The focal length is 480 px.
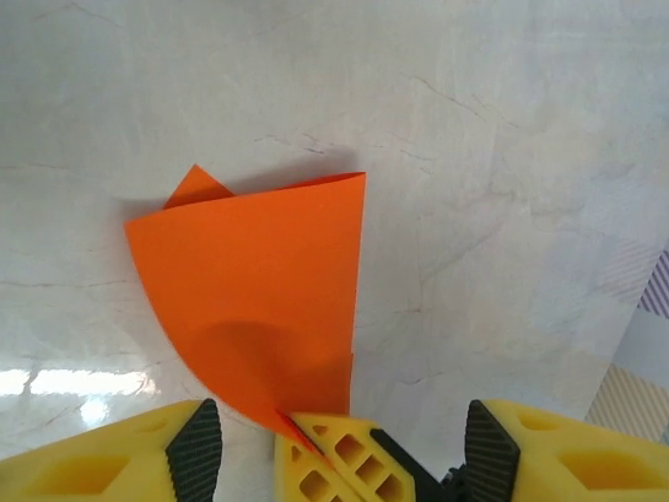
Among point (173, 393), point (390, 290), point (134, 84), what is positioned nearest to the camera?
point (134, 84)

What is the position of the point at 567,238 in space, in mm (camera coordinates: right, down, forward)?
(189, -10, 386)

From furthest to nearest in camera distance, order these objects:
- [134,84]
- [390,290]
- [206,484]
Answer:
[390,290]
[134,84]
[206,484]

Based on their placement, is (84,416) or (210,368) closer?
(84,416)

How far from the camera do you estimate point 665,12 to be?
14.42 inches

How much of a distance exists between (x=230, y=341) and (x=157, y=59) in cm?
10.5

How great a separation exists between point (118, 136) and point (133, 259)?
39 mm

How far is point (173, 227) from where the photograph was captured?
157mm

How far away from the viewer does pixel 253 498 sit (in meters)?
0.23

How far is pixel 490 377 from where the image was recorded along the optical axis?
0.38 m

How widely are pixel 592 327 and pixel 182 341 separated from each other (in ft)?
1.55

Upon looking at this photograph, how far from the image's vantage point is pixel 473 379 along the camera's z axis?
353 mm

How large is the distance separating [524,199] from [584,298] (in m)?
0.21

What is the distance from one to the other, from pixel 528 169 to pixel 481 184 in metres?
0.05

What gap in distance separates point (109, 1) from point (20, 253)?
7.2cm

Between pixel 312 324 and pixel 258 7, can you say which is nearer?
pixel 258 7

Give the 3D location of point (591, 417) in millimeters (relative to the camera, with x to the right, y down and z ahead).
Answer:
(355, 231, 662)

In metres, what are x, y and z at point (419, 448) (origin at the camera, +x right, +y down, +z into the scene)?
(0.059, 0.136, 0.333)

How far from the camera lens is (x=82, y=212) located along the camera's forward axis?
0.456 ft

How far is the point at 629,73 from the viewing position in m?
0.36

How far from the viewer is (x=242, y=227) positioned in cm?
17.4

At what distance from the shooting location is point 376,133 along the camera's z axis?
205 millimetres

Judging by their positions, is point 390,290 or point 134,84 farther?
point 390,290
